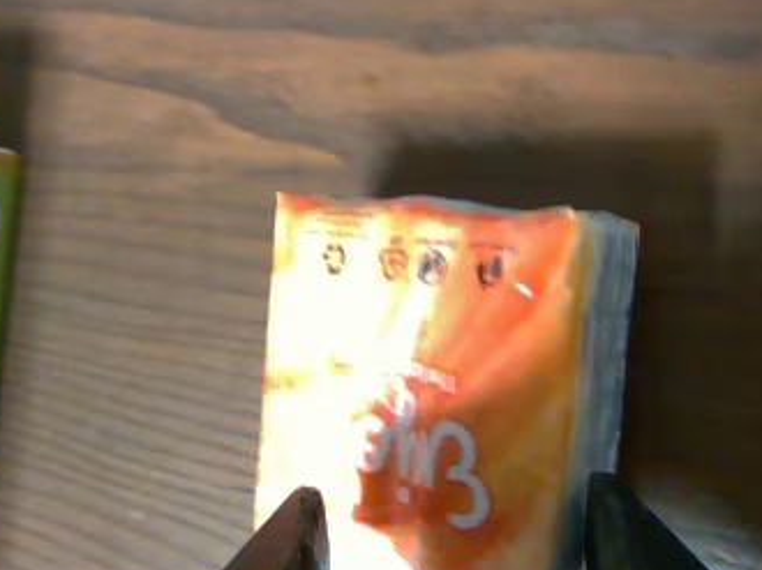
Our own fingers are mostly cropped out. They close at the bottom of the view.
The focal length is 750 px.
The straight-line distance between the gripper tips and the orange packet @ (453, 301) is 1.3 in.
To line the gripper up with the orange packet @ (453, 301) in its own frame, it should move 0.1 in right and 1.2 in up.
